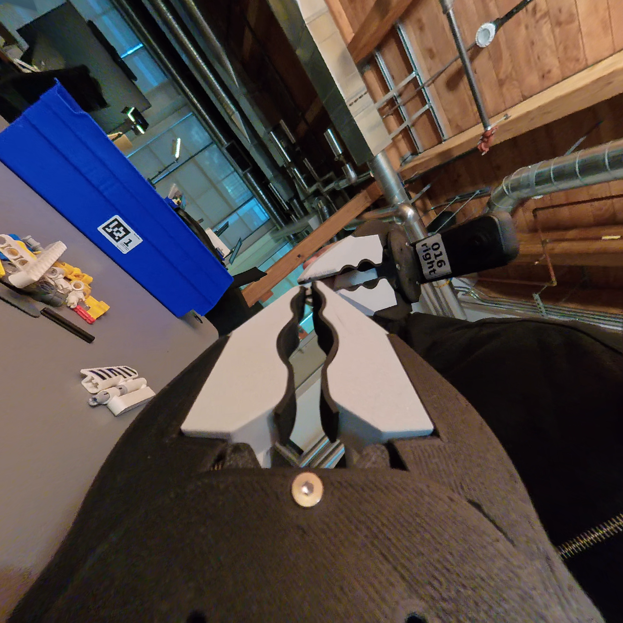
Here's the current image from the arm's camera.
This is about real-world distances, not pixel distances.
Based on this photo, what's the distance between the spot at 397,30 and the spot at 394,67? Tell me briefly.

Around 0.30 metres.

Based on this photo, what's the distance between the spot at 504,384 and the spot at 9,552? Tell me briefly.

Around 0.36 metres.

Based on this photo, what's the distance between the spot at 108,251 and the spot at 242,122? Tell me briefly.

Around 5.41 metres.

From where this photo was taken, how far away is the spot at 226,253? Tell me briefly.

2.62 metres, roughly.

